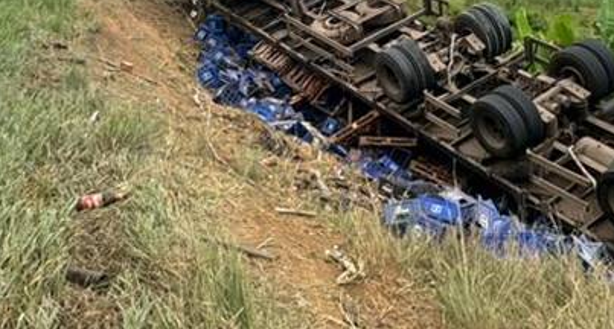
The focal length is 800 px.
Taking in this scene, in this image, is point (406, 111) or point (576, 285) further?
point (406, 111)

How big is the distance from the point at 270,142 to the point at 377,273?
426cm

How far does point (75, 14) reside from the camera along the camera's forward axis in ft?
37.7

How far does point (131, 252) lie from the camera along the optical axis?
4.23 meters

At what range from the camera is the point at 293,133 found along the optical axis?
10922mm

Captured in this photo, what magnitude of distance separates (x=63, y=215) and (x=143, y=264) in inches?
22.7

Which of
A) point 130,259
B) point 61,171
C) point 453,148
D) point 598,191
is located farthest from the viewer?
point 453,148

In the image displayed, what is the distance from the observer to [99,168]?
541cm

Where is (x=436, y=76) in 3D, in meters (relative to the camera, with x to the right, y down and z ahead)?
(1.71, -1.16, 10.41)

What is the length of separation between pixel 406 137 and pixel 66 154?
571 cm

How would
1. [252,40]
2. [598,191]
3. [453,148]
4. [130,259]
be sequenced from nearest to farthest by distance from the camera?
[130,259] → [598,191] → [453,148] → [252,40]

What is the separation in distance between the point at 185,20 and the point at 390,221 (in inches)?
413

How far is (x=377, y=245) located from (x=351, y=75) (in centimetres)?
640

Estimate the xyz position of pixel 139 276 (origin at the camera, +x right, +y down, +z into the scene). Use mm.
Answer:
(-765, 517, 4027)

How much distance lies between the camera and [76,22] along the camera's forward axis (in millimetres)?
11062

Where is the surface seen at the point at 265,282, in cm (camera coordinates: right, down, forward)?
(-20, 61, 434)

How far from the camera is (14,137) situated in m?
5.44

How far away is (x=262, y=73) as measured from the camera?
13066mm

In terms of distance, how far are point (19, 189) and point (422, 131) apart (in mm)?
6021

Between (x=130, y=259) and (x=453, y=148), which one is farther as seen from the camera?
(x=453, y=148)

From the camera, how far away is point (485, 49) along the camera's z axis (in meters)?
11.1

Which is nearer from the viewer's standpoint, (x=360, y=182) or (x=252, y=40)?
(x=360, y=182)

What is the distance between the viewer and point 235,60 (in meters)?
13.9
